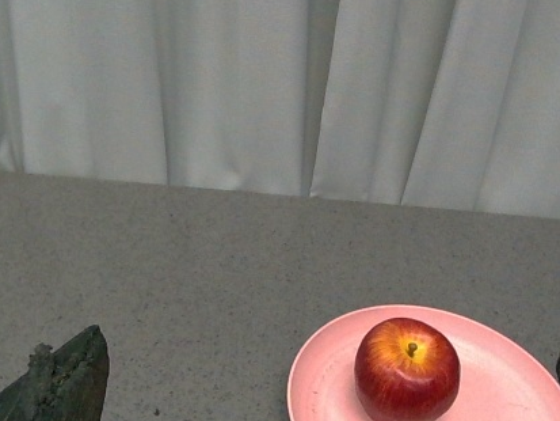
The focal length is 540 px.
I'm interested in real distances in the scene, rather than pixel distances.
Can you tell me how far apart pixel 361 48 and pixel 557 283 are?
35.6cm

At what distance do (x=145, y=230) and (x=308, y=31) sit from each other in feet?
1.021

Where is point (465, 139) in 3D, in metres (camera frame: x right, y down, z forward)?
(0.235, -0.089, 0.692)

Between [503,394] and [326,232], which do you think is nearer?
[503,394]

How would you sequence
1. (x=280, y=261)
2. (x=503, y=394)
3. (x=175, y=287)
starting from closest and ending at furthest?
1. (x=503, y=394)
2. (x=175, y=287)
3. (x=280, y=261)

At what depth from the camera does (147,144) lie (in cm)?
75.1

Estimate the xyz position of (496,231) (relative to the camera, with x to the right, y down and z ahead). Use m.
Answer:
(0.283, 0.028, 0.707)

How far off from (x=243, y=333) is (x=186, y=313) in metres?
0.064

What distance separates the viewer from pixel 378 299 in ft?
1.864

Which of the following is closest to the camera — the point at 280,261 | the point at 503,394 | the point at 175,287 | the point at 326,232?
the point at 503,394

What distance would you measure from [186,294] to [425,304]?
250mm

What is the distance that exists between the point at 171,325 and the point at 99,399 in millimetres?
436

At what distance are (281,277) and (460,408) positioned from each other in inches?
9.17

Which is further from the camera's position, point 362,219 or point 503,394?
point 362,219

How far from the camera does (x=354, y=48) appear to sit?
0.652m

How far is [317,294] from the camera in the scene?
22.42 inches

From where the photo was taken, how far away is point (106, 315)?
1.716 feet

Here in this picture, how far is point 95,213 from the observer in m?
0.690

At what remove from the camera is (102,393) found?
9.5cm

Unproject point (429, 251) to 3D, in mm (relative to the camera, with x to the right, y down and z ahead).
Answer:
(180, 51, 654)

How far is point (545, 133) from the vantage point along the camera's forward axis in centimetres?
68.5

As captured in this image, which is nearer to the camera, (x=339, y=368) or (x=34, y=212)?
(x=339, y=368)

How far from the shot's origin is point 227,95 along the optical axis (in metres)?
0.708
